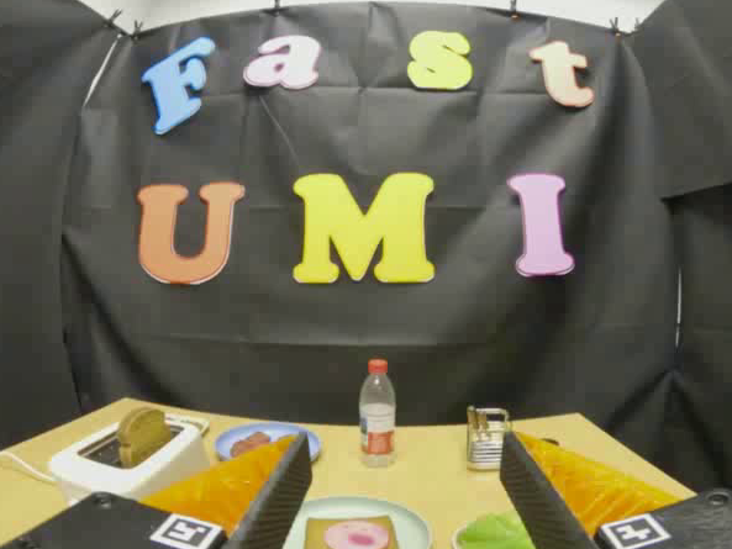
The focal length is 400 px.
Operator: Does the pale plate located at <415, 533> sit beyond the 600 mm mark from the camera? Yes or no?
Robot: no
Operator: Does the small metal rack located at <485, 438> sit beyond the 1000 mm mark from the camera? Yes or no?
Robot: no
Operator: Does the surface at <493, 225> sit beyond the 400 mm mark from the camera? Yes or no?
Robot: yes
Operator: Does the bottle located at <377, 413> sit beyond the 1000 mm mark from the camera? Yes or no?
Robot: no
